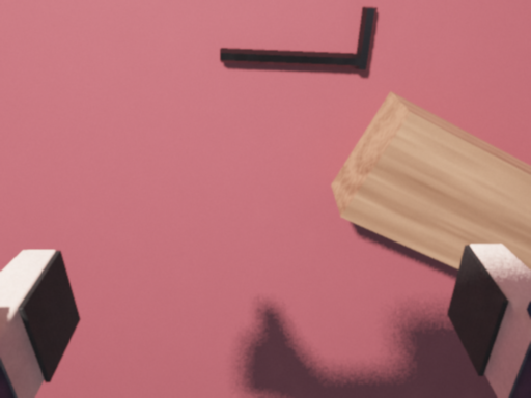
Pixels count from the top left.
The distance separating the hex key near <311, 57> from the fingertips is 4.2 inches.
The distance separating the block near <435, 186> from the fingertips is 4.1 inches.
The distance separating point <428, 345> from the fingertips is 7.7 inches.
The distance separating point <458, 364> from the fingertips is 8.6 inches.
